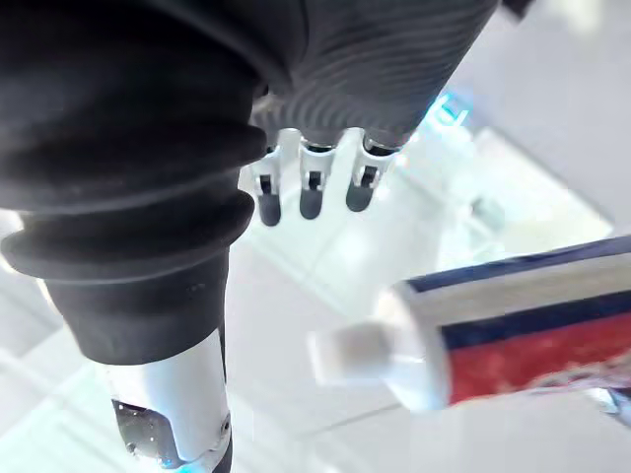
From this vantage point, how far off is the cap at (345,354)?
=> 0.096m
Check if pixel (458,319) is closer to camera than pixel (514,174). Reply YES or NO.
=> YES
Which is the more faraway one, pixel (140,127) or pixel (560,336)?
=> pixel (560,336)
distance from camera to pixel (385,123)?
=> 0.102m
